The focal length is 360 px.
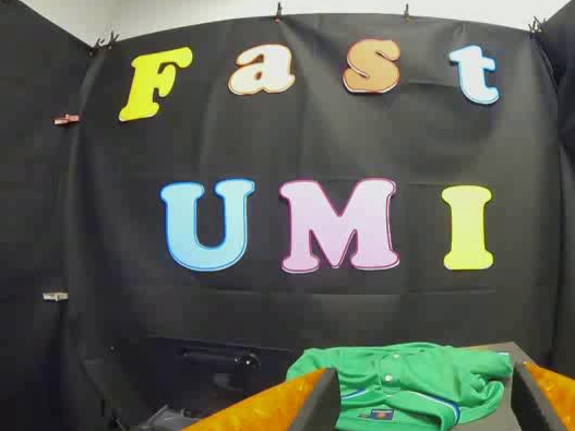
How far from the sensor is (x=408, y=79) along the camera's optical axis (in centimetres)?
110.1

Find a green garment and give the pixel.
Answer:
(405, 390)

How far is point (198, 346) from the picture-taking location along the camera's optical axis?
2.369ft

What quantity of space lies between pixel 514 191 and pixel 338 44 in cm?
86.4

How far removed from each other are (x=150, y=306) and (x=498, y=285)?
117.3 centimetres

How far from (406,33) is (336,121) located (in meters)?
0.491

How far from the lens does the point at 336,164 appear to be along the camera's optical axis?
1113 mm

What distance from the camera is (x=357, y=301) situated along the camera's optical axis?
1056 mm

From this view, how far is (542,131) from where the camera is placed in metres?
0.973

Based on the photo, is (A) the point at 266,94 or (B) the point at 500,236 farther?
(A) the point at 266,94

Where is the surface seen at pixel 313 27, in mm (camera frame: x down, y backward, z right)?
(-784, -1160, 29)

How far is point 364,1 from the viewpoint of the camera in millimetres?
1145

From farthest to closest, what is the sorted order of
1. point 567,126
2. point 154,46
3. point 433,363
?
point 154,46, point 567,126, point 433,363

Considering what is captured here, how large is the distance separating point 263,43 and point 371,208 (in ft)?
2.630

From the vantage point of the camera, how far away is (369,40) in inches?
44.48

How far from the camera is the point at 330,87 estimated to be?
1.133 metres

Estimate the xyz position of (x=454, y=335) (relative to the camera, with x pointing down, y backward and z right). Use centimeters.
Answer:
(44.9, -99.0, 50.6)

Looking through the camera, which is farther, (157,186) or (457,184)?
(157,186)
